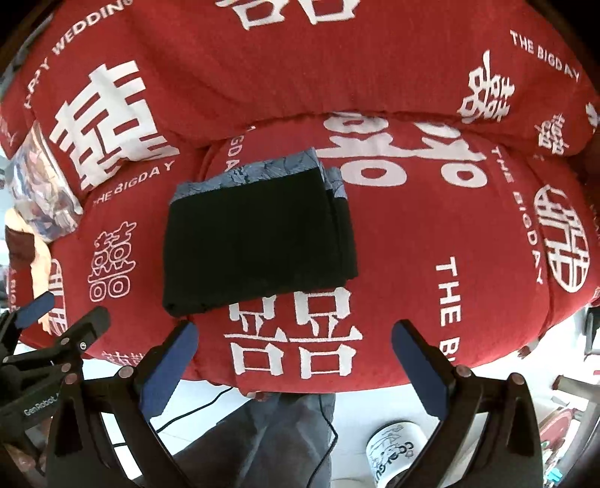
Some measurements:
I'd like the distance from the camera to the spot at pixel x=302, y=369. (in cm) 33.8
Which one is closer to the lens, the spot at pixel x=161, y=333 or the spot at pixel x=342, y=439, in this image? spot at pixel x=161, y=333
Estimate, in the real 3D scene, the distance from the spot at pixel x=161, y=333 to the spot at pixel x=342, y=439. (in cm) 79.7
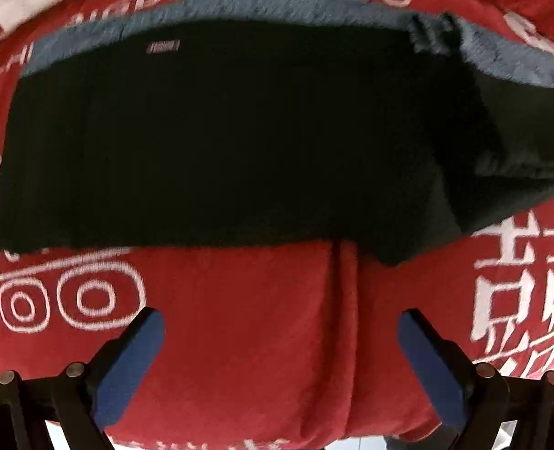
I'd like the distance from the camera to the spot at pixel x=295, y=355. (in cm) 18.3
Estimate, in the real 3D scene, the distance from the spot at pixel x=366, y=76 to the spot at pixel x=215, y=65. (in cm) 10.4
